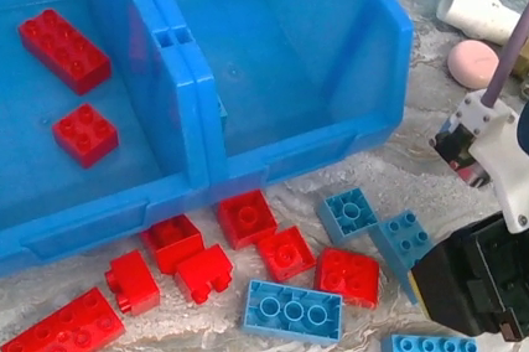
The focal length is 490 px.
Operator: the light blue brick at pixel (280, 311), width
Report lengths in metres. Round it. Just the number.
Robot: 0.03
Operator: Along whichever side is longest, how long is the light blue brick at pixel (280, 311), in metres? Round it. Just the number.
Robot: 0.06
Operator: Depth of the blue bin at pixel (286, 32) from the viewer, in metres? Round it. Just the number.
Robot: 0.43
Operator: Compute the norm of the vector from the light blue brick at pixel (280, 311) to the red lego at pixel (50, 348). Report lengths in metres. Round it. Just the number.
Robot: 0.14
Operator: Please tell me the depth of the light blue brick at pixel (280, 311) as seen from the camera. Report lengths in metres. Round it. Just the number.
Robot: 0.32
